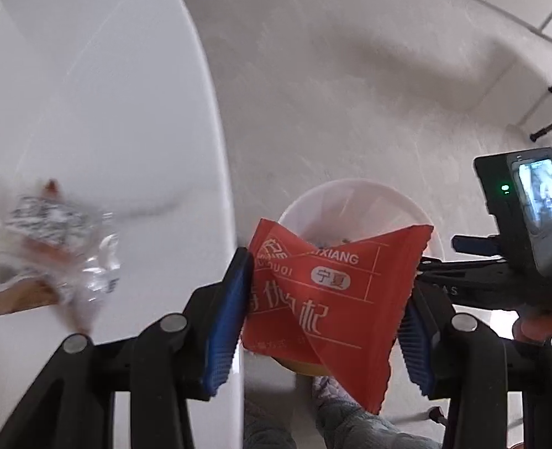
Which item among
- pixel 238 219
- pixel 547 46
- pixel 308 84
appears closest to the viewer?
pixel 238 219

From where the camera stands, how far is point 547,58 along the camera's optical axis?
4.092 feet

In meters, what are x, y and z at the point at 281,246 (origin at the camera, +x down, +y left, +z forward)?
(0.008, -0.002, 0.119)

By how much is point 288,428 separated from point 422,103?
3.861 feet

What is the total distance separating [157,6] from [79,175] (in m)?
0.183

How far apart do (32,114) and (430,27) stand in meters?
1.544

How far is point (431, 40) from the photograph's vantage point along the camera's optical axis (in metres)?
1.207

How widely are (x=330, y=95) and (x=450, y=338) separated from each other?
1.155m

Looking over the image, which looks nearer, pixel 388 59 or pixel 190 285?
pixel 190 285

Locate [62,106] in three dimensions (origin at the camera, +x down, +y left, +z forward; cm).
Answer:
(-9.2, 18.9, 24.3)

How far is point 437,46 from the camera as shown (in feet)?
3.938

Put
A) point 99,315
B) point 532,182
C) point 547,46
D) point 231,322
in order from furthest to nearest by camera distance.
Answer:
1. point 547,46
2. point 99,315
3. point 532,182
4. point 231,322

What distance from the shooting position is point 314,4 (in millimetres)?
1226

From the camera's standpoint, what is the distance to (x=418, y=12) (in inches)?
49.16

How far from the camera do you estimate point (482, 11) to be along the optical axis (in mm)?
1293

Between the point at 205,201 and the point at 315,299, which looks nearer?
the point at 315,299

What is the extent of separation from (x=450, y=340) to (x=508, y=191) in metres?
0.151

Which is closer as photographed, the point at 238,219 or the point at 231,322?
the point at 231,322

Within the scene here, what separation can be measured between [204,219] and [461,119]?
1218 millimetres

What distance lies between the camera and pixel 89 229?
0.635 feet

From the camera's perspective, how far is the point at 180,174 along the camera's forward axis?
0.232 meters

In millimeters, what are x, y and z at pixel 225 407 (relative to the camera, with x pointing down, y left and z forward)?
(117, 35, 195)

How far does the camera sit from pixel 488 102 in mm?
1139
